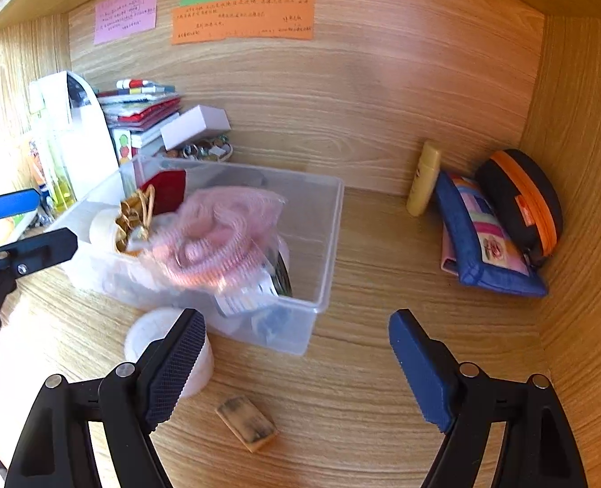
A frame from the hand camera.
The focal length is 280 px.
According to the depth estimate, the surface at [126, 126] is 280 millimetres from the camera.
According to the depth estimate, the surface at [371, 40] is 268 millimetres from the camera.
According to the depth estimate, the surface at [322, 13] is 254 millimetres from the camera.
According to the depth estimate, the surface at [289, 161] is 398 millimetres from the camera.
